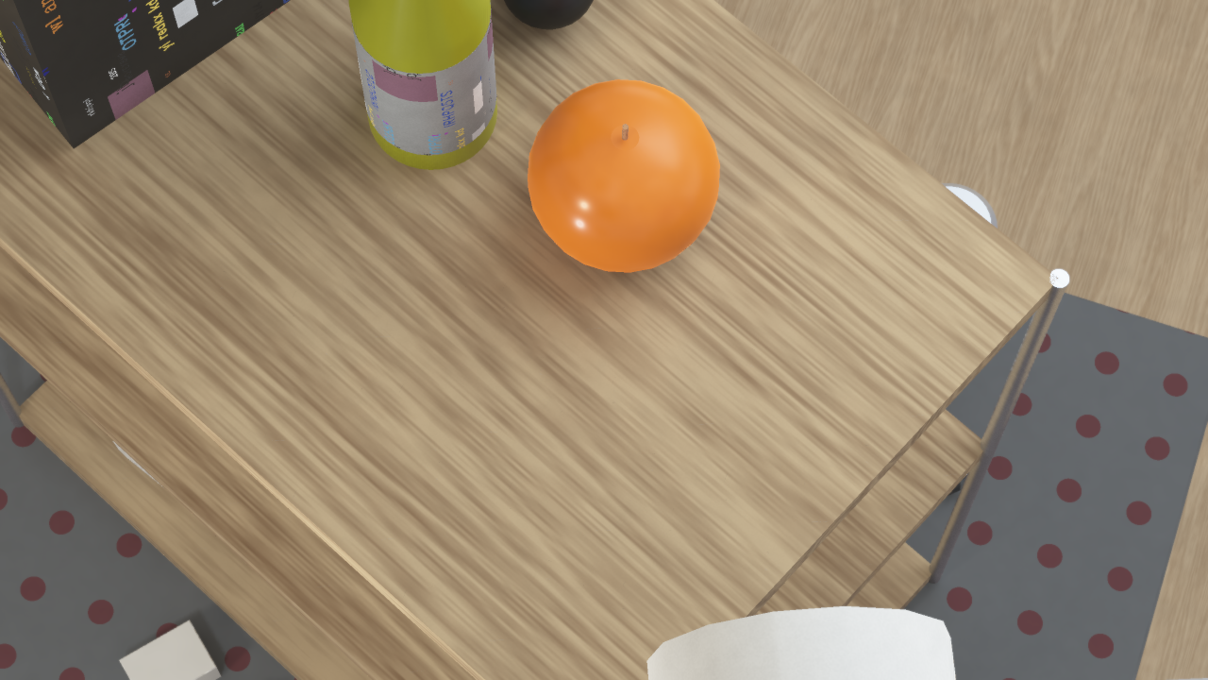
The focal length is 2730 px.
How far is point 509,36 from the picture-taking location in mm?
1202

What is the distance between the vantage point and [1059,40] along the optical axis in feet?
8.147

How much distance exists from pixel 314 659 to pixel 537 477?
45.5 centimetres

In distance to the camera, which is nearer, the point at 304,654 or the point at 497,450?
the point at 497,450

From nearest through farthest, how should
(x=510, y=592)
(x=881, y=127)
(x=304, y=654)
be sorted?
1. (x=510, y=592)
2. (x=304, y=654)
3. (x=881, y=127)

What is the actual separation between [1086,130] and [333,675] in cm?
114.6

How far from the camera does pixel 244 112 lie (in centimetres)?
118.8

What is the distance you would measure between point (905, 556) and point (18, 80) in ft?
2.027

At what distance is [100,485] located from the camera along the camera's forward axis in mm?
1580

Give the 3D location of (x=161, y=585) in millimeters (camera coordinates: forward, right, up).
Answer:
(1575, -255, -141)

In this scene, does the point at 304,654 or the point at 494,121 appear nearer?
the point at 494,121

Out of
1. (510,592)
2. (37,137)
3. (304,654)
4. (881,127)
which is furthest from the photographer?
(881,127)

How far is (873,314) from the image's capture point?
115.6 cm

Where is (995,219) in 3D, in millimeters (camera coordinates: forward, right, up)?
(1520, 218, 67)

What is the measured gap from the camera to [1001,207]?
242.2cm

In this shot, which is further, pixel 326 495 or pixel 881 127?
pixel 881 127

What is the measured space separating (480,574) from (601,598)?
0.050 meters

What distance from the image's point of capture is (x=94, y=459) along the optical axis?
1.586m

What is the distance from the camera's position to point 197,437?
1.362 metres

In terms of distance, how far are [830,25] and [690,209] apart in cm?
140.5

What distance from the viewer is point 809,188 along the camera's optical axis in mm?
1176

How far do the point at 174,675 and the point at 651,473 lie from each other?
0.500 meters

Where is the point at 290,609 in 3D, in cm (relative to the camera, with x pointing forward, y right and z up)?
(155.4, -17.9, -15.3)
